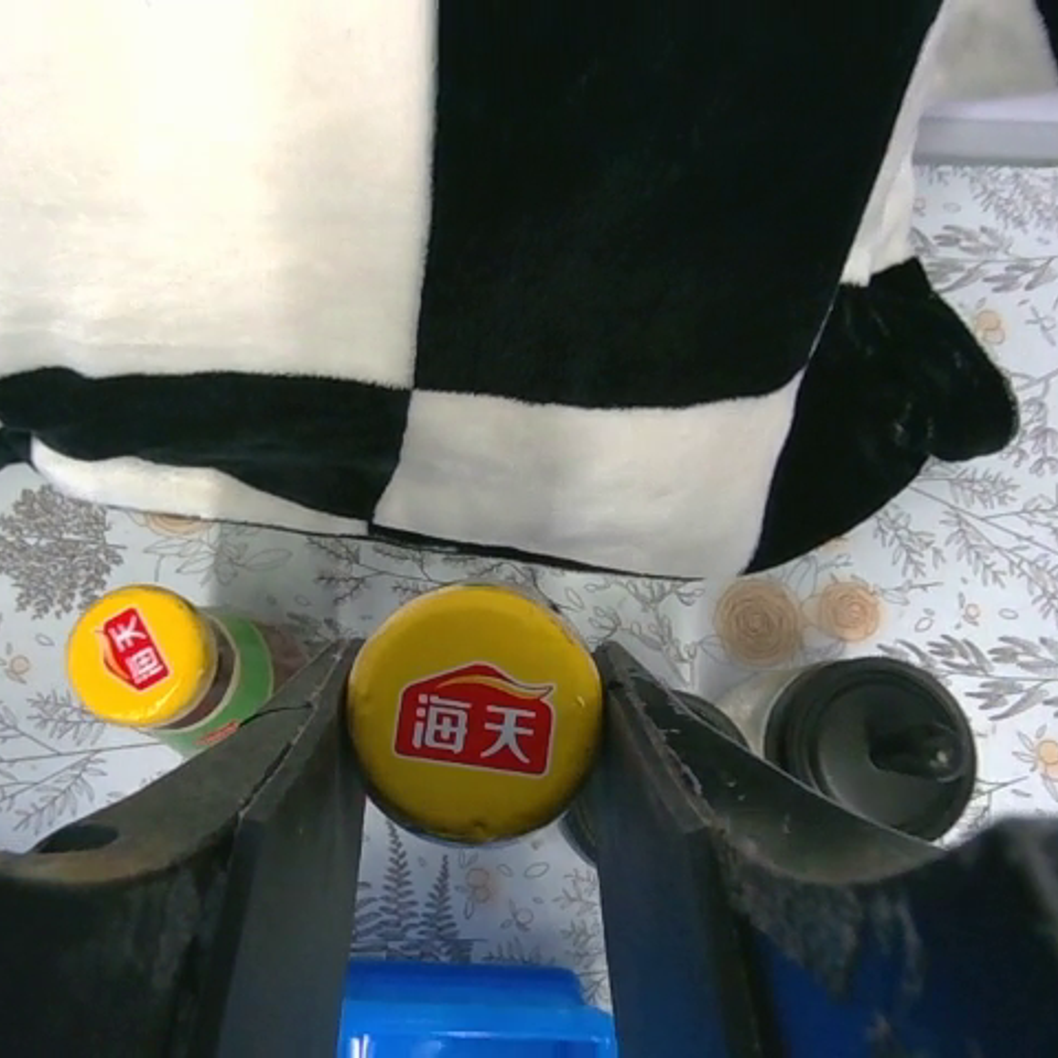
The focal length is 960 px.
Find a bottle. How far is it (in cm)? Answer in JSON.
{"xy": [179, 666], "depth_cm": 21.8}
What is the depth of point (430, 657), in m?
0.118
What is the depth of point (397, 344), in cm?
27.0
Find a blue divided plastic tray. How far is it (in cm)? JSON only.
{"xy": [424, 1008], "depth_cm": 30.2}
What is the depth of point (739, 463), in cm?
32.9
